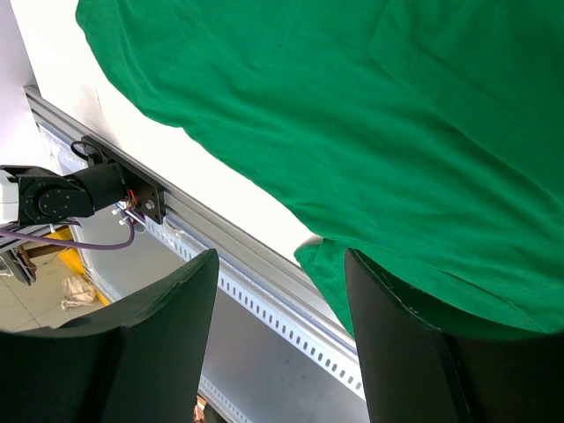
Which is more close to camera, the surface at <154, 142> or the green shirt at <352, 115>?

the green shirt at <352, 115>

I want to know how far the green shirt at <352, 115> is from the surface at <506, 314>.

around 6.9 in

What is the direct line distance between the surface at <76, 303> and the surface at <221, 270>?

around 113.5 in

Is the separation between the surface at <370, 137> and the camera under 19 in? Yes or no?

yes

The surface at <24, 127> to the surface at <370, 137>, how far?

around 28.4 in

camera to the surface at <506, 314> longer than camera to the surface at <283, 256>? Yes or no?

no

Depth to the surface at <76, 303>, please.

around 109.3 in

